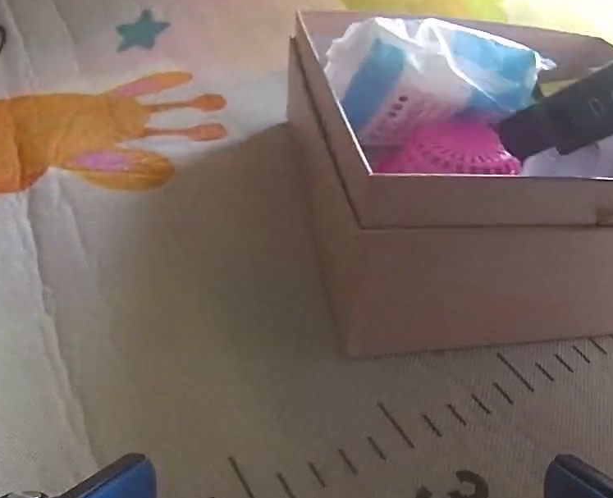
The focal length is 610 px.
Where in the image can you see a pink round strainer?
(445,153)

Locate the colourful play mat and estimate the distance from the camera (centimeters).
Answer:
(16, 162), 30.8 centimeters

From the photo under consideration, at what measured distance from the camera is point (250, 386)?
19.0 cm

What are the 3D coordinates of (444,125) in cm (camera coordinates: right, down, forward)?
(5.8, -5.4, 25.5)

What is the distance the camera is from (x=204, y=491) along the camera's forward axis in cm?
15.8

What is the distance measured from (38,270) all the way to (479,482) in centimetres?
18.5

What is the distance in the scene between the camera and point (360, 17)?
0.326m

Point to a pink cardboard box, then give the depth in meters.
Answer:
(551, 278), 0.191 meters

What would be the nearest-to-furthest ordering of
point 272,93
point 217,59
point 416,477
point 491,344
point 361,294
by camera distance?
1. point 416,477
2. point 361,294
3. point 491,344
4. point 272,93
5. point 217,59

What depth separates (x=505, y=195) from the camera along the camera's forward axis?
17.1cm

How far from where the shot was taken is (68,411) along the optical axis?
0.179 metres

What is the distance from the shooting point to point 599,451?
171mm

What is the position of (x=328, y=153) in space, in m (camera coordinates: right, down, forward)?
(0.008, -0.034, 0.216)

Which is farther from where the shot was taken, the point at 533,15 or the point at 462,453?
the point at 533,15

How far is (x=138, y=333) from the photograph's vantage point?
208 millimetres

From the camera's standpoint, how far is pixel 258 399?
0.610 feet

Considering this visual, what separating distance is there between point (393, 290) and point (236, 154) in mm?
158

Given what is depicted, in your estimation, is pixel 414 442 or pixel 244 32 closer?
pixel 414 442

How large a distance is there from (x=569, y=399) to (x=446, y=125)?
0.127m

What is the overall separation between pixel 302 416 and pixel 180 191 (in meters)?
0.141
